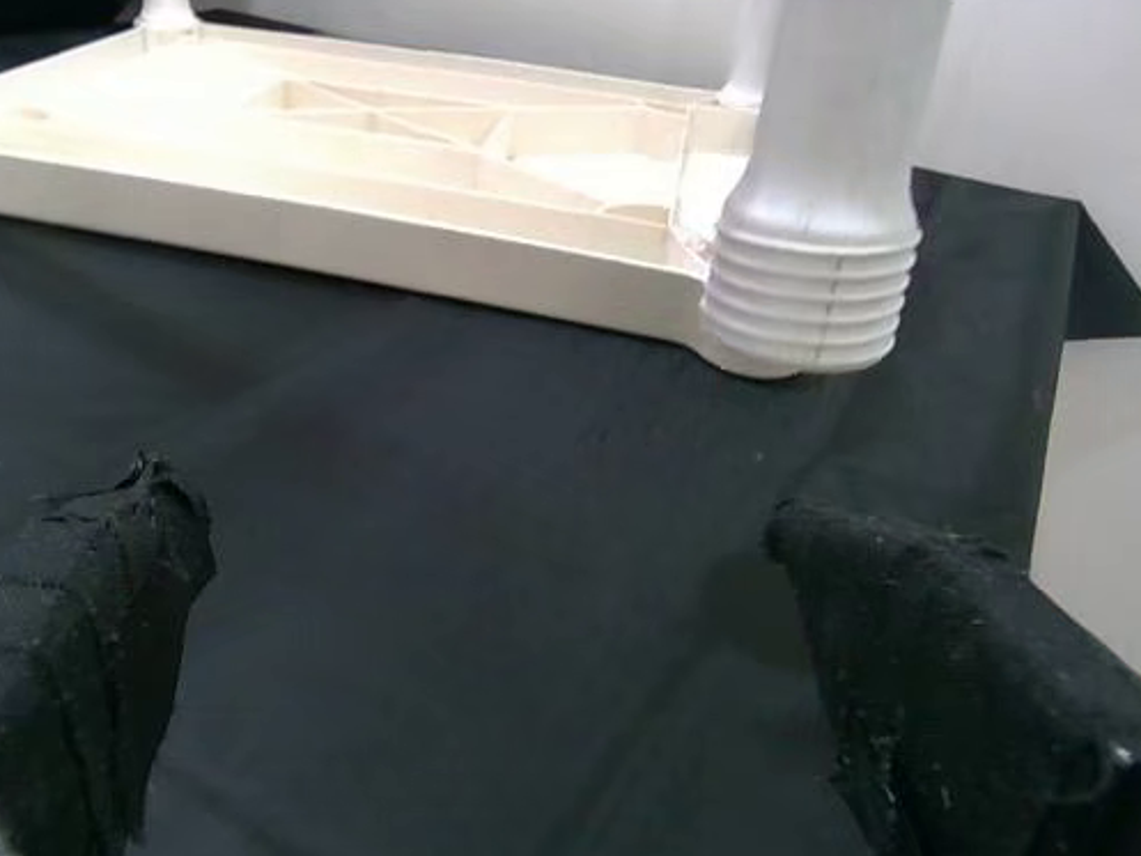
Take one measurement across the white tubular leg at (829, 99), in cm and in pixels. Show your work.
Real size ≈ 5.1 cm
Endpoints: (766, 85), (919, 119)
Apparent size = √((919 − 766)² + (119 − 85)²) = 157 px
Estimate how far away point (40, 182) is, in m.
0.472
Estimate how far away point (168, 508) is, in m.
0.093
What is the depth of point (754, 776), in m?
0.225
